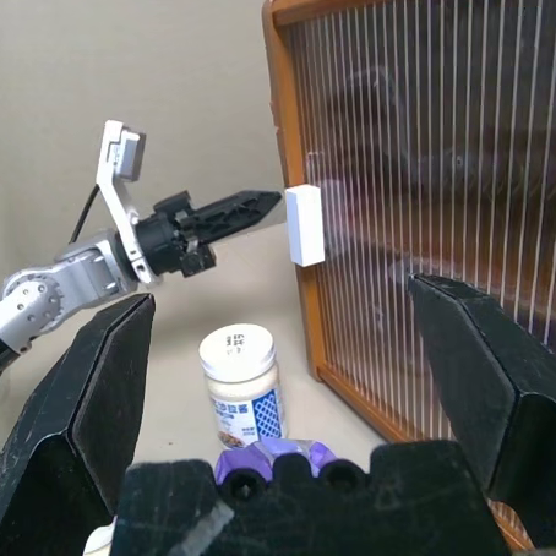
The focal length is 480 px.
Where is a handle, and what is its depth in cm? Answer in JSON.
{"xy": [305, 224], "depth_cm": 36.4}
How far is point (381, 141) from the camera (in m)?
0.282
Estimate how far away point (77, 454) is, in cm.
6.8
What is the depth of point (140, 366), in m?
0.098
